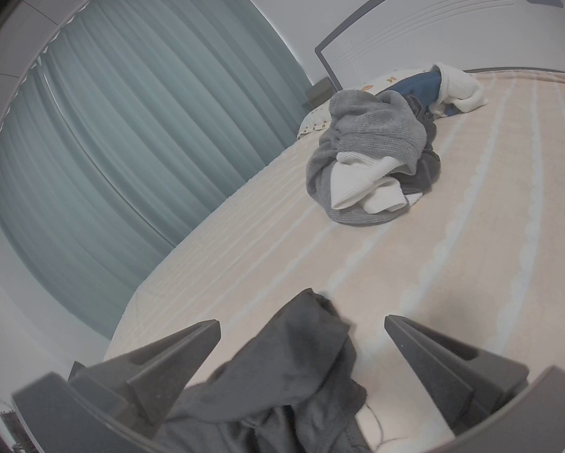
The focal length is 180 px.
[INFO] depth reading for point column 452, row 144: 20.8 cm.
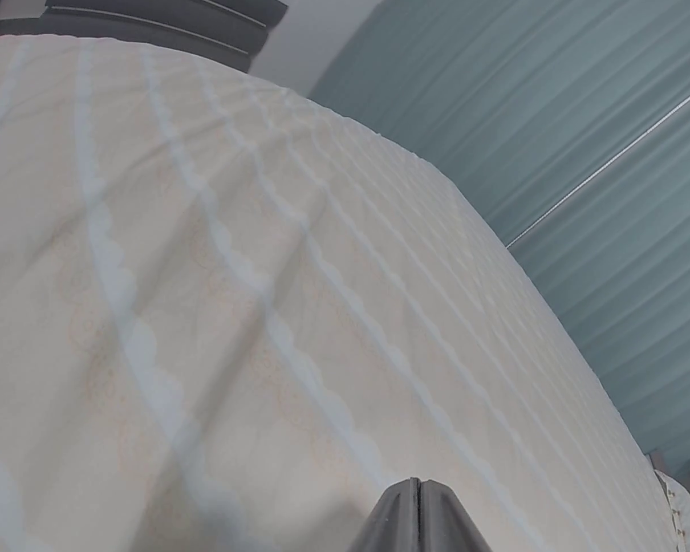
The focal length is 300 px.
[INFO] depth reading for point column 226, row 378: 13.2 cm.
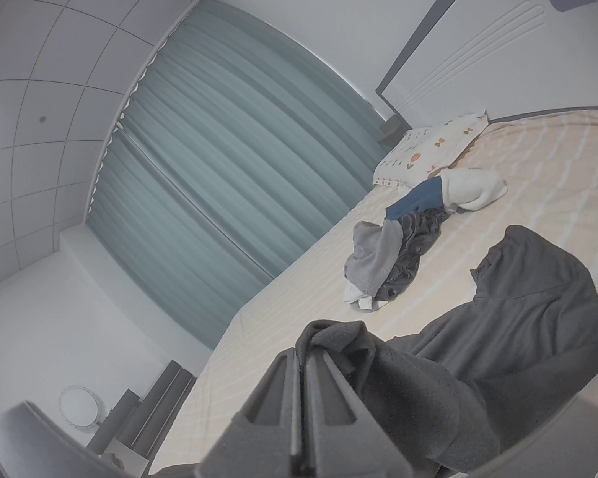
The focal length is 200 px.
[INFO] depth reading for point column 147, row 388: 165.4 cm.
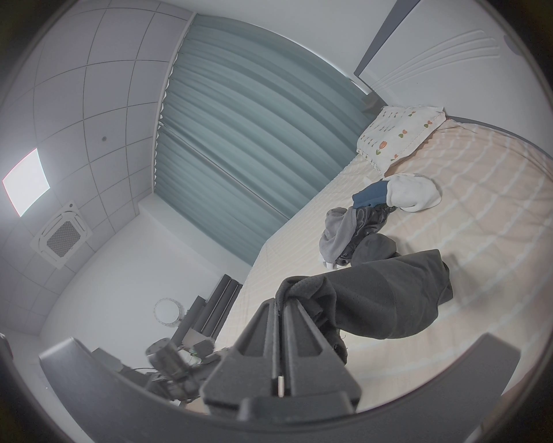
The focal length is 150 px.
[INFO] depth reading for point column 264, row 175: 183.2 cm.
